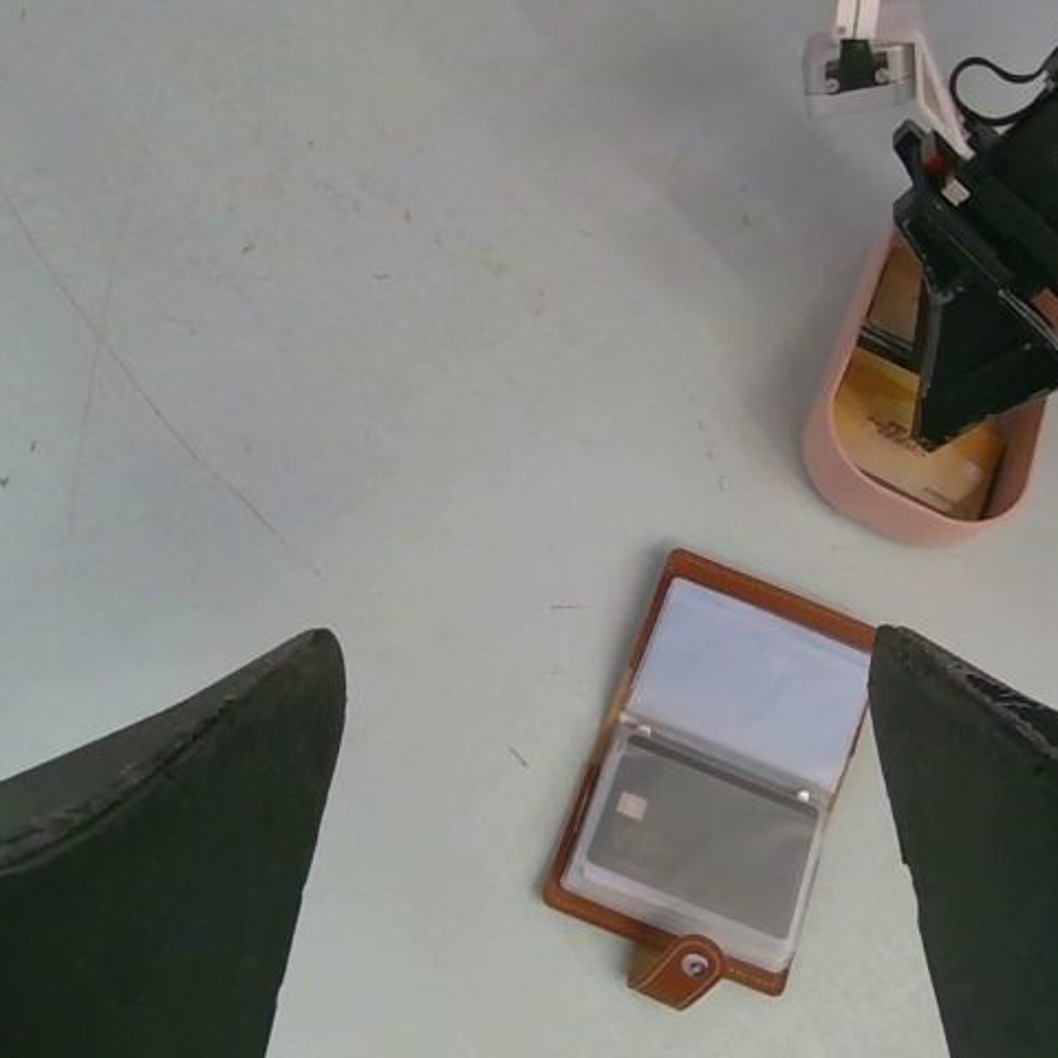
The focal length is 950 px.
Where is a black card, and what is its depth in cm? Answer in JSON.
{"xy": [704, 836], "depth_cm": 37.8}
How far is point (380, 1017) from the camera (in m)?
0.347
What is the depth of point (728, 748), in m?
0.398
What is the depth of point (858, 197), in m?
0.524
